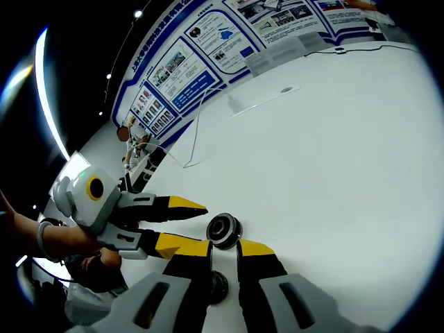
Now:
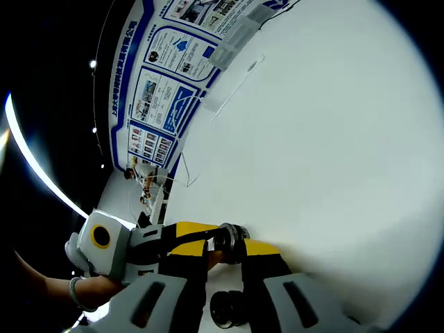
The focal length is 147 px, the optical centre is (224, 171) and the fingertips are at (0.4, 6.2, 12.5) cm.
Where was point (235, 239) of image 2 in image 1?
[233, 231]
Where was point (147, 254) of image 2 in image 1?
[132, 218]
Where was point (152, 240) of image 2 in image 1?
[143, 205]
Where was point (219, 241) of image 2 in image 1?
[217, 226]
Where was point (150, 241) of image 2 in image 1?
[140, 206]
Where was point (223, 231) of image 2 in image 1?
[223, 218]
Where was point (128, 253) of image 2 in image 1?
[113, 211]
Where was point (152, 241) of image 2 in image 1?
[143, 206]
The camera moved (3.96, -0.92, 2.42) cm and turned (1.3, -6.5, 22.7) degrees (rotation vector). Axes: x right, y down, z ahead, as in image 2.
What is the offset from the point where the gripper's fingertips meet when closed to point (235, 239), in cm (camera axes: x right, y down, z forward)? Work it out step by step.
In image 1: (233, 231)
Lens distortion: small
With the camera's turn undone = (233, 231) rotated by (-1.3, 6.5, -22.7) degrees = (274, 225)
Disparity in x = 274 − 235 = 39 px
Pixels from centre = 274 − 224 = 50 px
Depth = (focal length × move right − pixels from centre × move ahead) ÷ disparity = (147 × 3.96 − 50 × 2.42) ÷ 39 = (582.12 − 121) ÷ 39 = 461.12 ÷ 39 = 11.8 cm
Right of the camera ≈ 1.0 cm
Down from the camera ≈ 6.0 cm
From the fingertips = (right, down, depth) − fingertips = (1.0, 6.0, 11.8) − (0.4, 6.2, 12.5) = (0.6, -0.2, -0.7) cm
Between the fingers? yes
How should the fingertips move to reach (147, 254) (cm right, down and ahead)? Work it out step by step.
In image 1: (132, 218)
Lens distortion: too large to triangulate
Estimated depth ≈ 14.6 cm
Right of the camera ≈ -9.8 cm
Down from the camera ≈ 10.5 cm
From the fingertips = (right, down, depth) − fingertips = (-9.8, 10.5, 14.6) − (0.4, 6.2, 12.5) = (-10.2, 4.3, 2.1) cm
Between the fingers? no
